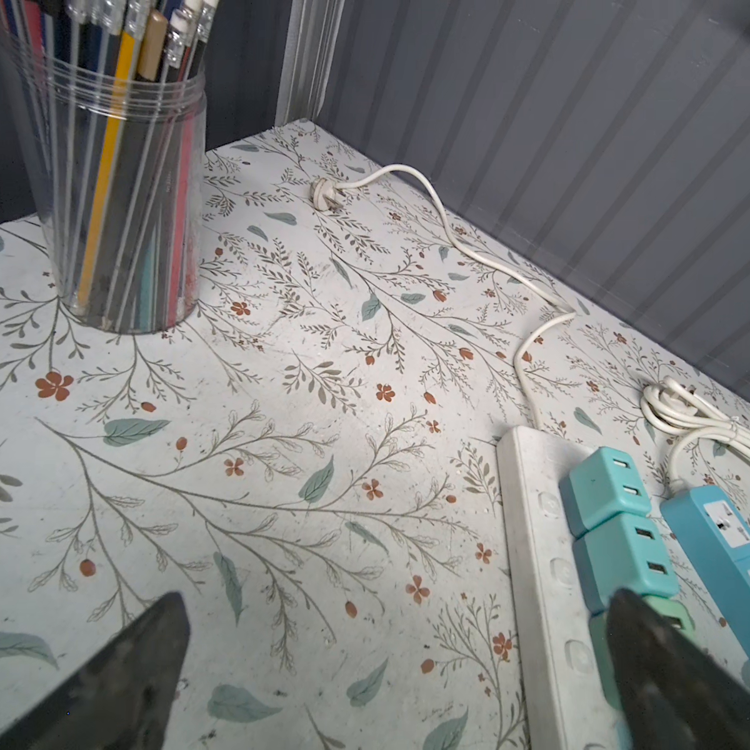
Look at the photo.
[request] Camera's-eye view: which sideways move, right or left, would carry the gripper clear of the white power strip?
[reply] left
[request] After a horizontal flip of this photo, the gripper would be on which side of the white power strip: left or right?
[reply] right
